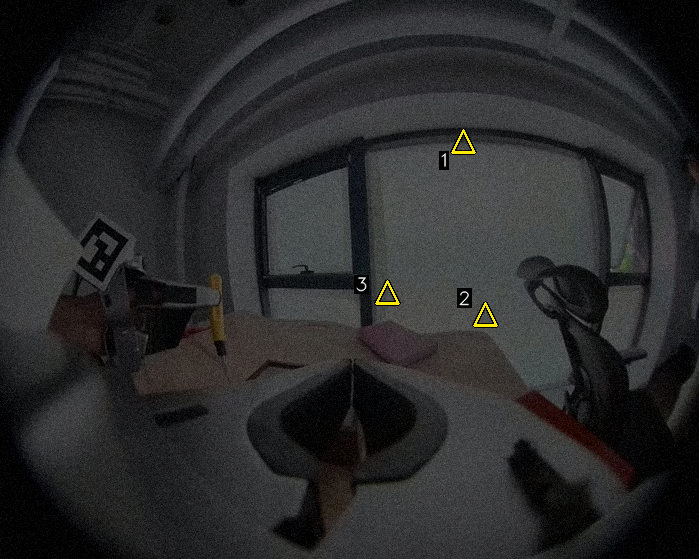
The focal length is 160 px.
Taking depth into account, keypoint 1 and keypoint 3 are one hundred eight centimetres apart.
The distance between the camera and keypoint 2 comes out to eighty-two centimetres.
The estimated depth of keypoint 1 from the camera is seventy-two centimetres.
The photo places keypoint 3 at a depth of one hundred two centimetres.
